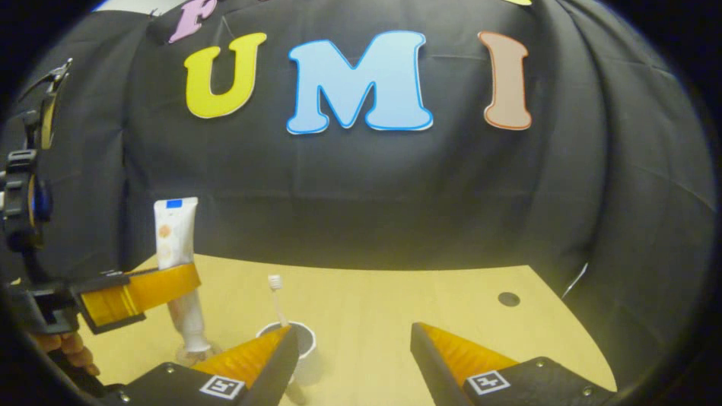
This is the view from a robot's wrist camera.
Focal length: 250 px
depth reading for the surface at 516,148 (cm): 48
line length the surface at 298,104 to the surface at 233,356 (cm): 60
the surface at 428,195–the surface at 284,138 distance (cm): 38
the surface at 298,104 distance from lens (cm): 55
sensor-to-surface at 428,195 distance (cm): 54
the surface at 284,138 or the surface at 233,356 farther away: surface at 284,138
